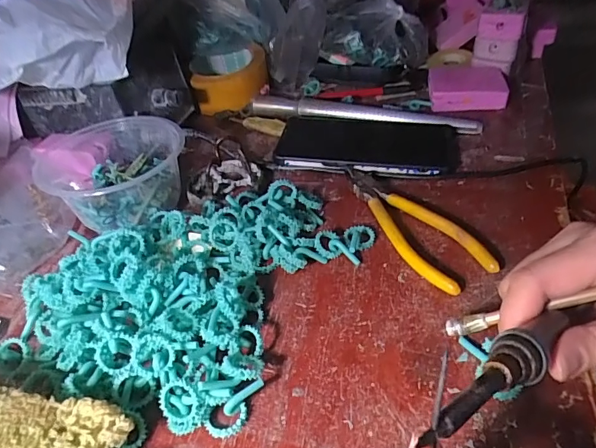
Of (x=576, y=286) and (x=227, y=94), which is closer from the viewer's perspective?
(x=576, y=286)

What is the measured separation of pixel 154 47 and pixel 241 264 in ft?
0.832

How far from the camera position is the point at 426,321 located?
281 mm

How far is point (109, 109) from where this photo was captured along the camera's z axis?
413 millimetres

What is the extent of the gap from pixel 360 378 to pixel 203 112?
393 millimetres

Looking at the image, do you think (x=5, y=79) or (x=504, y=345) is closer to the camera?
(x=504, y=345)

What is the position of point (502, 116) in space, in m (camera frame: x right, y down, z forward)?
(0.218, -0.114, 0.469)

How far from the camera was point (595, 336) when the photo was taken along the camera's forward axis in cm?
20.0

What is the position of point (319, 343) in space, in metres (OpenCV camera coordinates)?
(0.014, 0.074, 0.278)

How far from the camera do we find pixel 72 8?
0.361m

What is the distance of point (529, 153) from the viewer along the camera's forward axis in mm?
416

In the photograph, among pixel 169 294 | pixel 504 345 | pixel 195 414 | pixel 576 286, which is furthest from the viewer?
pixel 169 294

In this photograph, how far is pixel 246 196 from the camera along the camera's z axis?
0.385m

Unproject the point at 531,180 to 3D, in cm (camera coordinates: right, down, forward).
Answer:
(20.4, -3.8, 38.3)

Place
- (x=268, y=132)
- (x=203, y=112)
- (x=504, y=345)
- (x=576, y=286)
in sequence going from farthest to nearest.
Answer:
(x=203, y=112), (x=268, y=132), (x=576, y=286), (x=504, y=345)

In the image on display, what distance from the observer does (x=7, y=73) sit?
36.1 centimetres

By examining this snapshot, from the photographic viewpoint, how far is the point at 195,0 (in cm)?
50.6

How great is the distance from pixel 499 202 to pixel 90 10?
1.215ft

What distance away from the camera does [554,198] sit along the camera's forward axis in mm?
361

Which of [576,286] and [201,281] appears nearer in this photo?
[576,286]

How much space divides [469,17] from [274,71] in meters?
0.300

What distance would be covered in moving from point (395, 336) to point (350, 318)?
31 mm

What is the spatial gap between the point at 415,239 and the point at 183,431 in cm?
20.6
